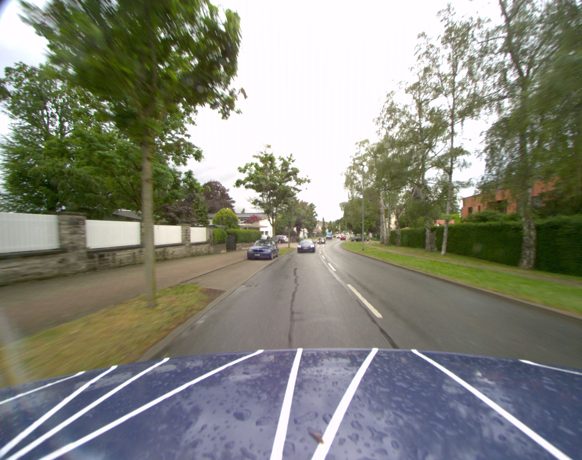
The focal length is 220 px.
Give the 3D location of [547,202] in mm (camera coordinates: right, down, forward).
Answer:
(18821, -2051, 15576)

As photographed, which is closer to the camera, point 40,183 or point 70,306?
point 70,306

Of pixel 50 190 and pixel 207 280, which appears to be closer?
pixel 207 280

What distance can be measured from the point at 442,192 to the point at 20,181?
3810 cm

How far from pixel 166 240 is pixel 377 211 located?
3457 centimetres

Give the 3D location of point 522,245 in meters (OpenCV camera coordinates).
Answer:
(13.87, 0.91, 12.70)

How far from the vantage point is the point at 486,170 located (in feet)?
41.6

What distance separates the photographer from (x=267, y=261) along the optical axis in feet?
50.4

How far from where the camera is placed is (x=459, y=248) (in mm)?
18235

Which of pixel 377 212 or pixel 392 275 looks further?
pixel 377 212

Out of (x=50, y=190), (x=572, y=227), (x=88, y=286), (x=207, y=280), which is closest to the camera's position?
(x=88, y=286)

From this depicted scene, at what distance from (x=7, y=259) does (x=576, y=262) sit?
22.2m

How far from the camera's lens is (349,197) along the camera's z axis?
134ft

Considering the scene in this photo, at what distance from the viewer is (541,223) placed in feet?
39.7

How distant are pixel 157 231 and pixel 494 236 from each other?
21.1m

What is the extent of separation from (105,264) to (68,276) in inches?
49.9

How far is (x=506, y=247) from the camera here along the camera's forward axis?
45.0 feet

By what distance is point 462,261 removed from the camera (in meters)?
14.5

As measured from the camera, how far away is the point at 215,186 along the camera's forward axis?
217 feet

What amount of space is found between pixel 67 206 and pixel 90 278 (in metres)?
20.4

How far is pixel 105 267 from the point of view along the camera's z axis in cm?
869

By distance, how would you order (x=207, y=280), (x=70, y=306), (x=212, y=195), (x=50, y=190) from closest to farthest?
1. (x=70, y=306)
2. (x=207, y=280)
3. (x=50, y=190)
4. (x=212, y=195)

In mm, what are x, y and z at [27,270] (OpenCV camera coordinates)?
(-7213, 1133, 6392)
